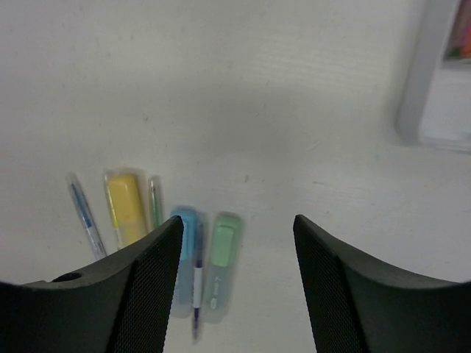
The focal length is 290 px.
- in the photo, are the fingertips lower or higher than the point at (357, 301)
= higher
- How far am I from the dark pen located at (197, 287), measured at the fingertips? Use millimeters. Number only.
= 176
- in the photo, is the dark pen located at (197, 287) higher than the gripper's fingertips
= no
